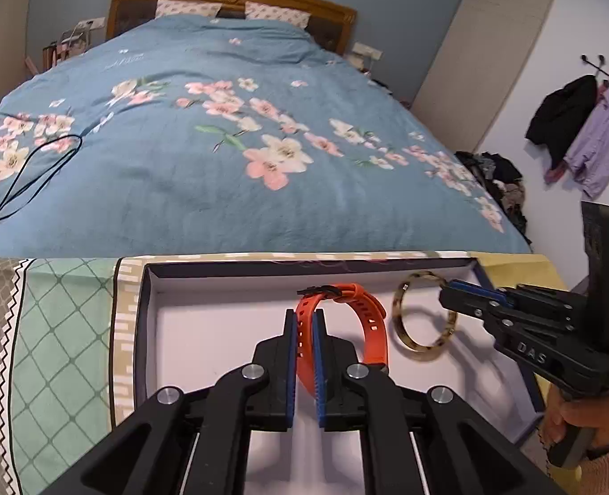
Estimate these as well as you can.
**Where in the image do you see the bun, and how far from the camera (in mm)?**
I can't spot any bun.

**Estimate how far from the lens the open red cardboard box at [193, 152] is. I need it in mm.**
This image doesn't seem to have an open red cardboard box in it.

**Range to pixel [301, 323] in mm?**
126 millimeters

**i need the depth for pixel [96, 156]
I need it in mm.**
290 millimeters

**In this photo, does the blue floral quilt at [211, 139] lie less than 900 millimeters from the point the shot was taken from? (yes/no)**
yes

